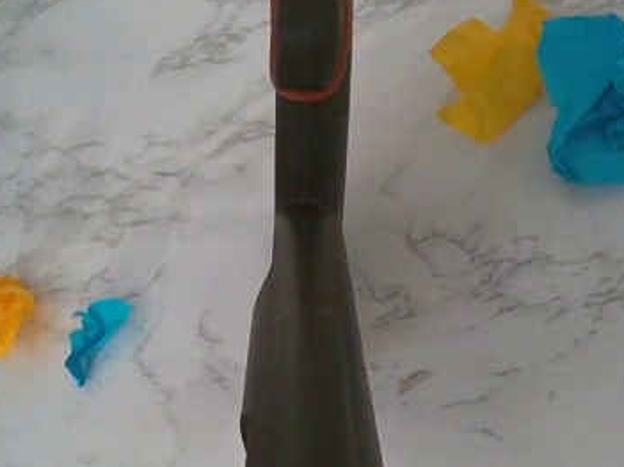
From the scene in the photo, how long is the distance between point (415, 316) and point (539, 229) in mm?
54

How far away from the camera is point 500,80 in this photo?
10.70 inches

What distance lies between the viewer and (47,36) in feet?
1.67

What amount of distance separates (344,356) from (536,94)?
0.20m

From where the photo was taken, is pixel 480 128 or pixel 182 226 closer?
pixel 480 128

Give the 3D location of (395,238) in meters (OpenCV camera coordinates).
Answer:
(0.033, 0.003, 0.280)

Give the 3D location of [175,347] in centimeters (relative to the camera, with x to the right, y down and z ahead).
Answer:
(-6.2, 5.1, 31.2)

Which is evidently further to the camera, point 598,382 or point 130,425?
point 130,425

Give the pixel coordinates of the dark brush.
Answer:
(310,322)

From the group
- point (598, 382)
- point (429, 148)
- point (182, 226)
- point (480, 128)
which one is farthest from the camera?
point (182, 226)

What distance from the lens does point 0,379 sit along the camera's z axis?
1.194 feet

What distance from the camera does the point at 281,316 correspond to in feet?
0.41

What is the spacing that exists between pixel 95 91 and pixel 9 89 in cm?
9.8

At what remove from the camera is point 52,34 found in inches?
19.96

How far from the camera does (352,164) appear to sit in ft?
1.01

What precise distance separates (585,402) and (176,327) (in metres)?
0.18

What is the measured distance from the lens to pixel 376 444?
0.329ft

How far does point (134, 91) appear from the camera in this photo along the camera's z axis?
42.2 cm
